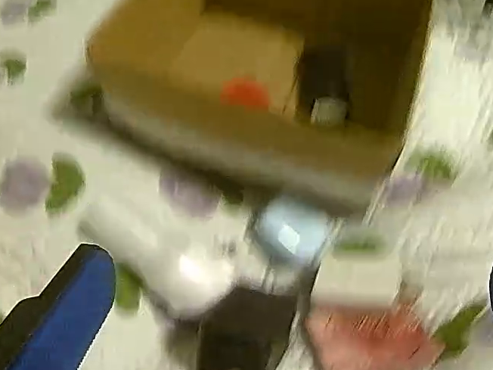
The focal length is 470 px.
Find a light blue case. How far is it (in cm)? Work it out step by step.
Position in the image: (290, 232)
Edge pixels: (253, 218), (323, 248)
Apparent size = √((323 - 253)² + (248 - 218)²) = 76 px
True size ≈ 5.4 cm
Distance = focal length × true size / apparent size = 470 × 5.4 / 76 = 33.4 cm
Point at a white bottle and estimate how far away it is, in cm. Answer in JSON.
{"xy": [161, 253], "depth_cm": 26.3}
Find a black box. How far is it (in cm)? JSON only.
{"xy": [245, 331], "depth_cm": 23.1}
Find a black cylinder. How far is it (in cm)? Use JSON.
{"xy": [323, 81], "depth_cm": 41.6}
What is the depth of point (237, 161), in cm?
32.6
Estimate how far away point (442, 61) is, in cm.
45.8
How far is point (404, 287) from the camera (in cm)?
28.6
